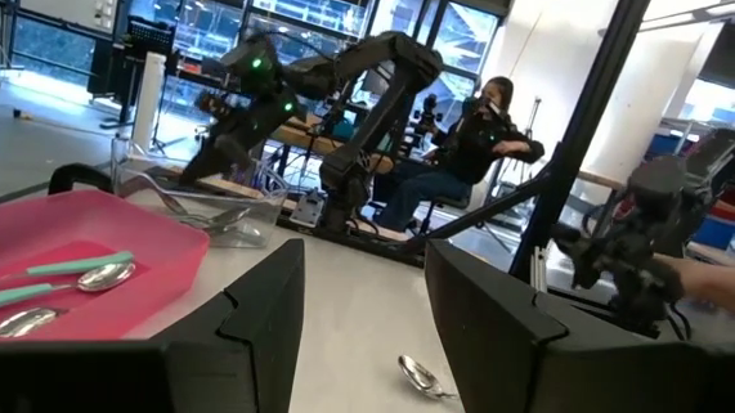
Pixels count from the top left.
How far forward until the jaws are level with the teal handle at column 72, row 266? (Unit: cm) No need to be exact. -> 29 cm
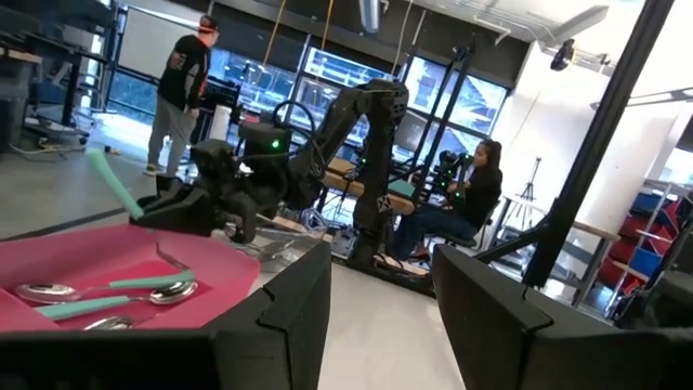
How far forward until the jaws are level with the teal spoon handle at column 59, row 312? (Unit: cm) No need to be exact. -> 19 cm
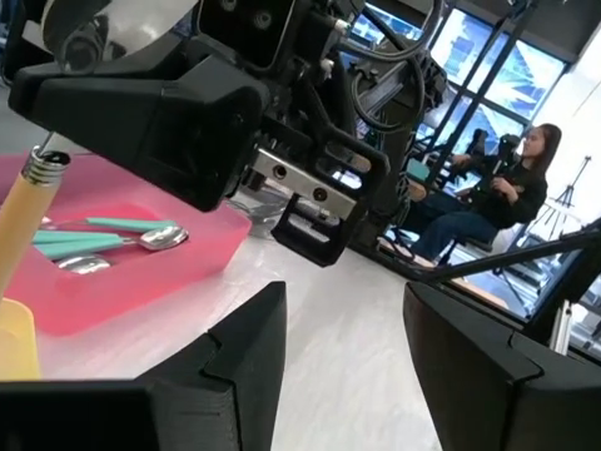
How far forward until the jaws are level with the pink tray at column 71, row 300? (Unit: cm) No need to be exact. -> 17 cm
